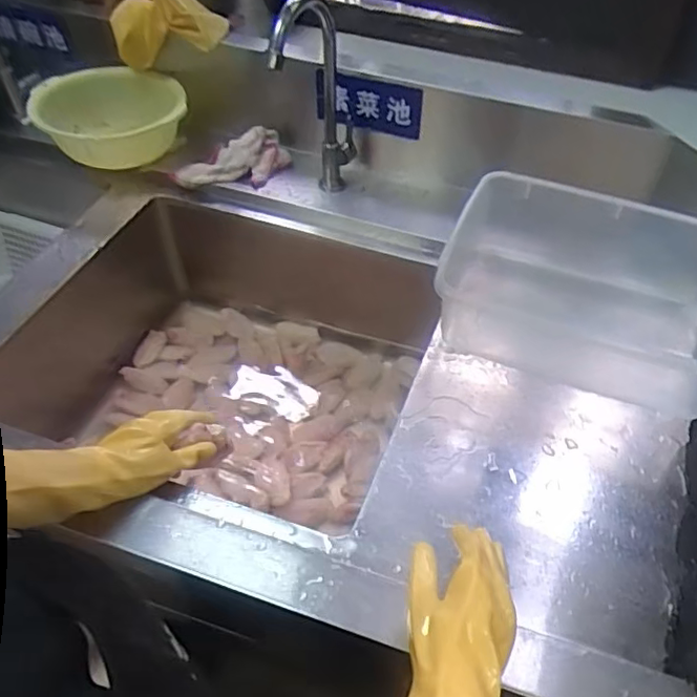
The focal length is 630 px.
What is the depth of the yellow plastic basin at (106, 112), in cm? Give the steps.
Edge pixels: (26, 112), (187, 112)
Physical size ≈ 25.9 cm
Size in pixels = 187 - 26 = 161 px
Distance = focal length × physical size / size in pixels = 630 × 25.9 / 161 = 101.3 cm
